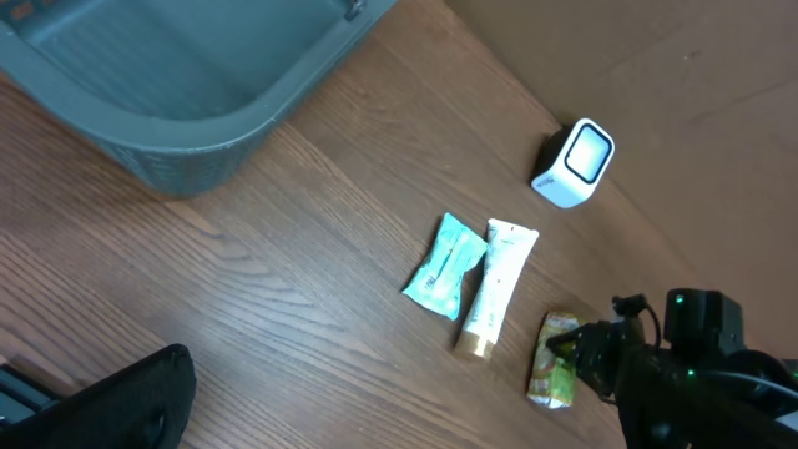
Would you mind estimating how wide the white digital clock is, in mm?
Edge to edge, the white digital clock spans 103 mm.
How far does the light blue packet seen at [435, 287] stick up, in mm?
As it sits, the light blue packet seen at [435, 287] is 32 mm tall.
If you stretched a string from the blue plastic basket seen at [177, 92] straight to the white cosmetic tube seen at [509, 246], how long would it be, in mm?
As the crow flies, the blue plastic basket seen at [177, 92] to the white cosmetic tube seen at [509, 246] is 467 mm.
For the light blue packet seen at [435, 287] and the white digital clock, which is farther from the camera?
From the camera's viewpoint, the farther of the light blue packet seen at [435, 287] and the white digital clock is the white digital clock.
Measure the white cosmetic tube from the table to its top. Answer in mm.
As it sits, the white cosmetic tube is 48 mm tall.
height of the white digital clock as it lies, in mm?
As it sits, the white digital clock is 83 mm tall.
